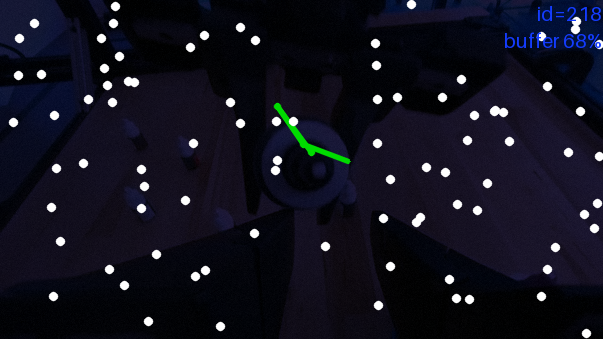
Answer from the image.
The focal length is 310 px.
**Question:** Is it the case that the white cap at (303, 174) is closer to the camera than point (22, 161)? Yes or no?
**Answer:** Yes.

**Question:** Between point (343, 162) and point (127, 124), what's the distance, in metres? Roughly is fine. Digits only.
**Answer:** 0.39

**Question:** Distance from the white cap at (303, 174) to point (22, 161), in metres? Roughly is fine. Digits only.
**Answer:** 0.51

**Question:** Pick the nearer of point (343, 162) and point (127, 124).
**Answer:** point (343, 162)

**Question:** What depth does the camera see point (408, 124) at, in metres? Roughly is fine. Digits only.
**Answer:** 0.42

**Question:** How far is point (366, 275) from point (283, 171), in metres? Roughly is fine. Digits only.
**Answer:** 0.22

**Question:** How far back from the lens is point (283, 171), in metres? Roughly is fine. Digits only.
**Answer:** 0.09

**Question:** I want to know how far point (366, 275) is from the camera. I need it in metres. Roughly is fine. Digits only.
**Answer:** 0.28

